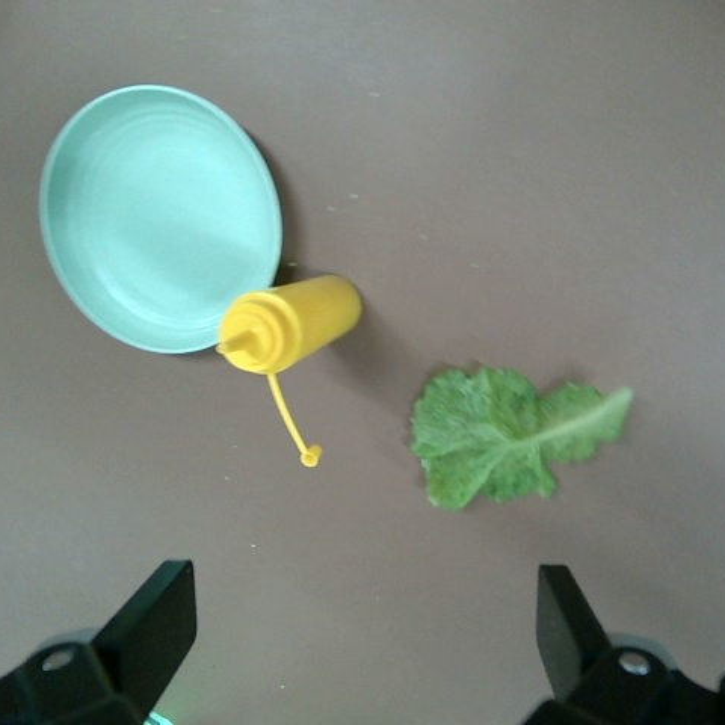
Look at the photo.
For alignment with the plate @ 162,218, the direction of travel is left.
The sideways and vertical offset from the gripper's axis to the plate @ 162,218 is 18.3 cm left and 14.1 cm up.
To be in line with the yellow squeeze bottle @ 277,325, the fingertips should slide 5.9 cm left.
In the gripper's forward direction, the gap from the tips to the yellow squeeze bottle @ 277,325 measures 15.9 cm.
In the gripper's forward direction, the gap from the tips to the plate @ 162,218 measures 31.9 cm.
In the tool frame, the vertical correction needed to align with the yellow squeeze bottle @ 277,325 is 6.3 cm up.
